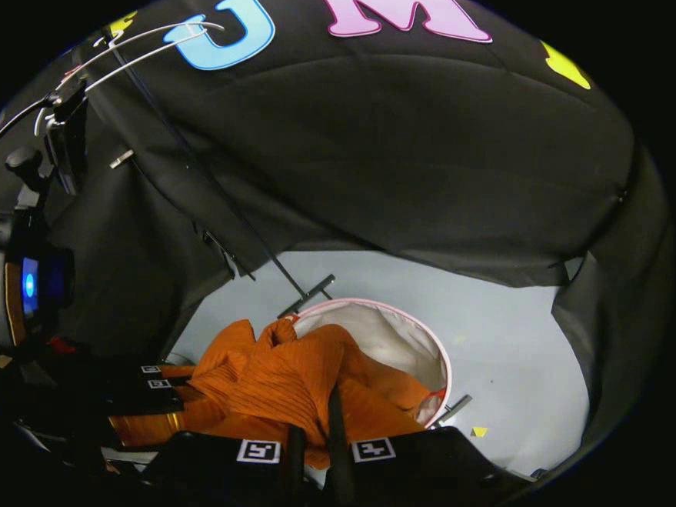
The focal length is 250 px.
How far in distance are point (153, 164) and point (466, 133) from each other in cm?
102.5

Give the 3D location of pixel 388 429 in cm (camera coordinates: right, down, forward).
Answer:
(2.2, 7.5, 7.0)

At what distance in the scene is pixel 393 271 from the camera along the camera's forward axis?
105.3 centimetres

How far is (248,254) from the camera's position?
1.182 metres

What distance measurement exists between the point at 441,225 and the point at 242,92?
73.5 cm

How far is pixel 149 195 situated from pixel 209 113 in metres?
0.508

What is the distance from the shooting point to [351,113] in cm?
48.8

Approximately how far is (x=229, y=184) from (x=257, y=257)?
52.7 centimetres

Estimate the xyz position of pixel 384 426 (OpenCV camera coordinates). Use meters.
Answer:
(0.020, 0.075, 0.072)

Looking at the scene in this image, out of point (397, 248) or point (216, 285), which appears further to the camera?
point (216, 285)

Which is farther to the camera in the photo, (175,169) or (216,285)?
(216,285)

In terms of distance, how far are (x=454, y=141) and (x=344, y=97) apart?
277mm

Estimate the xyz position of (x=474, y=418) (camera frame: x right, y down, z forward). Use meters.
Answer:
(0.562, 0.701, 0.634)

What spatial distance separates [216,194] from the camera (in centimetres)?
85.9

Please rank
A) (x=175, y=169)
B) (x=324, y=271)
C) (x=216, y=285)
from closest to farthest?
(x=175, y=169), (x=324, y=271), (x=216, y=285)

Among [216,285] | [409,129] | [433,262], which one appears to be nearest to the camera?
[409,129]

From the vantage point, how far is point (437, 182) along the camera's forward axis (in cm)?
61.6

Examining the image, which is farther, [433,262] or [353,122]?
[433,262]

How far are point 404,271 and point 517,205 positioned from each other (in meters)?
0.585

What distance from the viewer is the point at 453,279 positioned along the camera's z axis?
98.3cm

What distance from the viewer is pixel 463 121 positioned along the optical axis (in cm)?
42.8

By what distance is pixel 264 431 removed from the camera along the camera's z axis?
0.227 feet

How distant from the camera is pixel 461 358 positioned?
0.803 metres
